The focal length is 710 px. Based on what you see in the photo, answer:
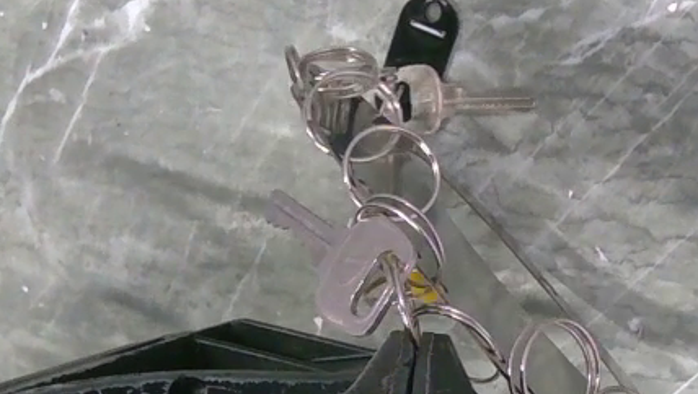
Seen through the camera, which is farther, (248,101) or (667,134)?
(248,101)

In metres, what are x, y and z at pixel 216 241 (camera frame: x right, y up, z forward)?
(-0.055, -0.020, 0.311)

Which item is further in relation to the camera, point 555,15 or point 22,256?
point 22,256

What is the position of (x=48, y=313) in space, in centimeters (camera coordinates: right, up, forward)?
(-14.3, -5.7, 36.0)

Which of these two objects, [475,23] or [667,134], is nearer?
[667,134]

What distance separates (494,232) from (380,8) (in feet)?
0.298

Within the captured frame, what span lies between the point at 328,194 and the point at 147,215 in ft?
0.291

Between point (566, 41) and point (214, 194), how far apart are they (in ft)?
0.510

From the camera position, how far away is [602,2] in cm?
22.9

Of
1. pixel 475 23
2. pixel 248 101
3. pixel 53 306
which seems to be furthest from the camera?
pixel 53 306

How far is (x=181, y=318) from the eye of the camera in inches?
12.86

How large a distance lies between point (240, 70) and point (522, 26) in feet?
0.369

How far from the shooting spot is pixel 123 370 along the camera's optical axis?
7.67 inches

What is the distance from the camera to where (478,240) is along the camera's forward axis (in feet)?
0.858

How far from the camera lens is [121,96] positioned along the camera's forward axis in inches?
12.46

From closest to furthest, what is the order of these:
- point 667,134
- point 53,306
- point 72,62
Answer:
point 667,134
point 72,62
point 53,306

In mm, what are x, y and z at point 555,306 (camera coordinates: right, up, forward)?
(77, -41, 253)

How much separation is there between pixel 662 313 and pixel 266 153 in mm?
164

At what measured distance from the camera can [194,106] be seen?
0.302 m

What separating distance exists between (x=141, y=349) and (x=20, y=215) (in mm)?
181

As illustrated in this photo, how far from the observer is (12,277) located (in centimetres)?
36.5

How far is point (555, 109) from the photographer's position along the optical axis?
0.793 feet

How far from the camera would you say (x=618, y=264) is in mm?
241
